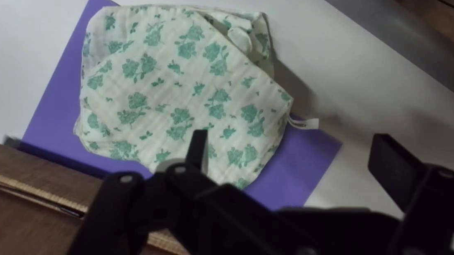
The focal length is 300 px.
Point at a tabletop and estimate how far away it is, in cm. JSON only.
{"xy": [18, 41], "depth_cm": 28.4}
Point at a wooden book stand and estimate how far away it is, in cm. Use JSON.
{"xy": [18, 221], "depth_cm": 23.8}
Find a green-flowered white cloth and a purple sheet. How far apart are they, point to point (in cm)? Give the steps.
Green-flowered white cloth: pixel (167, 81), depth ~ 24.1 cm
Purple sheet: pixel (52, 102), depth ~ 28.7 cm
Difference across the image ~ 11.9 cm
Depth difference = 28.7 - 24.1 = 4.6 cm
Total distance = sqrt(difference across the image**2 + depth difference**2) = sqrt(11.9**2 + 4.6**2) = 12.8 cm
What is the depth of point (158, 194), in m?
0.11
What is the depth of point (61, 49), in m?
0.28
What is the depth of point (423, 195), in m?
0.10
